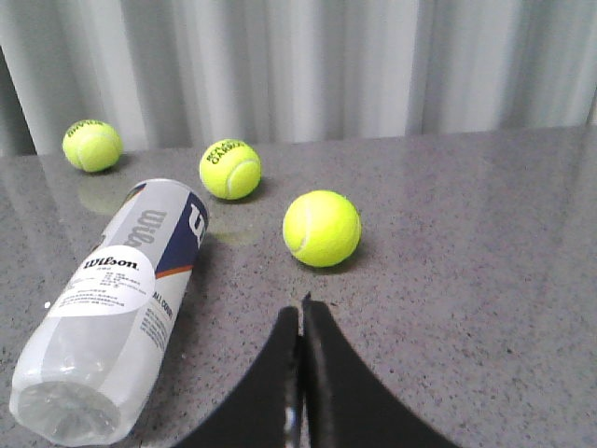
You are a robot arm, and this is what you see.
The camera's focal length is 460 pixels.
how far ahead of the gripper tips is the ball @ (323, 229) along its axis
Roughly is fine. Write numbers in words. Twenty-three centimetres
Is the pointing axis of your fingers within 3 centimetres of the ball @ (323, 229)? No
